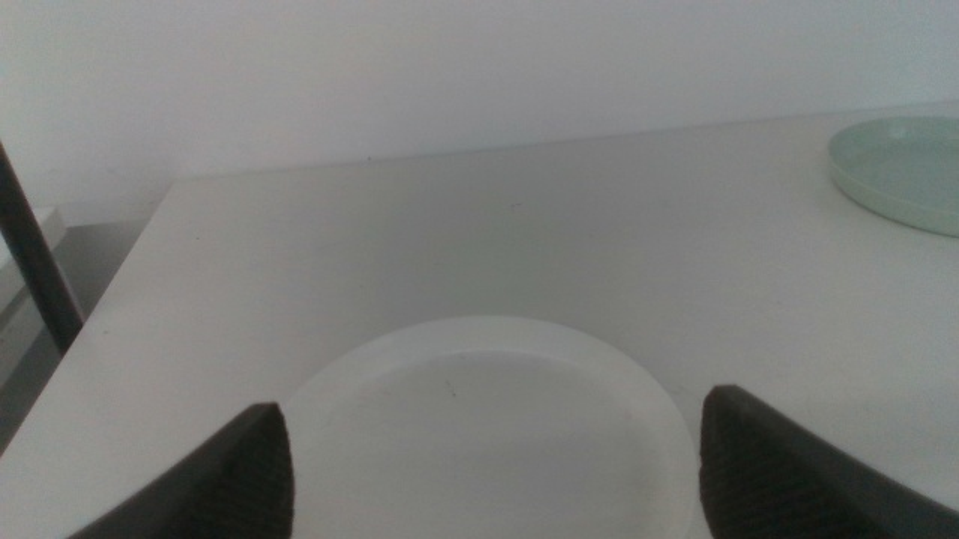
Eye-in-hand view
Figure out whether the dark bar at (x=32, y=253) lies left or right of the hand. left
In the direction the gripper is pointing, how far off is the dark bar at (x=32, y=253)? 0.276 m
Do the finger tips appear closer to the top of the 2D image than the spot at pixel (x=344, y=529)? yes
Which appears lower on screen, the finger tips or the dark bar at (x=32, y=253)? the finger tips
